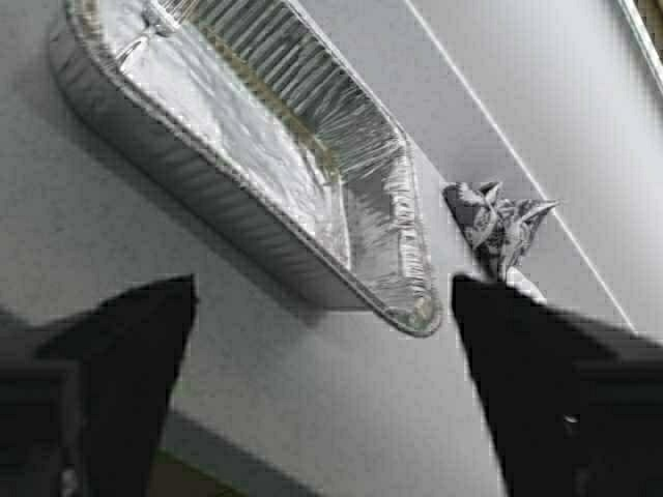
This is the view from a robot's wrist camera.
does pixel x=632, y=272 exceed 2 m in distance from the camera No
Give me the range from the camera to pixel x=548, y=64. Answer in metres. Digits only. 0.862
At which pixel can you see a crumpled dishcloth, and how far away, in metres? x=497, y=222, 0.862 m
